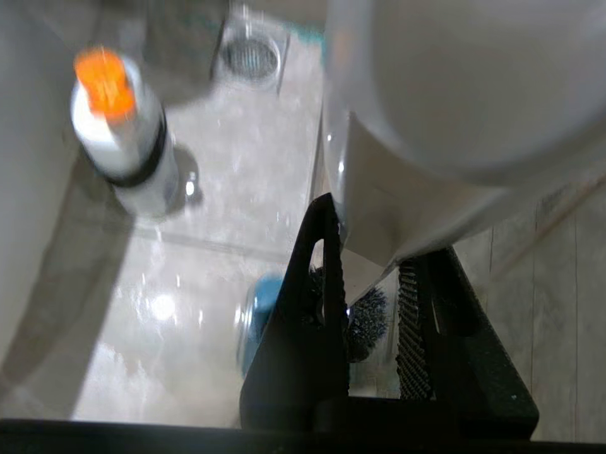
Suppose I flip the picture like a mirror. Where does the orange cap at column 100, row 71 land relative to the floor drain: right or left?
right

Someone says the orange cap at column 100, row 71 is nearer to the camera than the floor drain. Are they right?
yes

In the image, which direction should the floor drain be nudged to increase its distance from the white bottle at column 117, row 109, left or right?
right

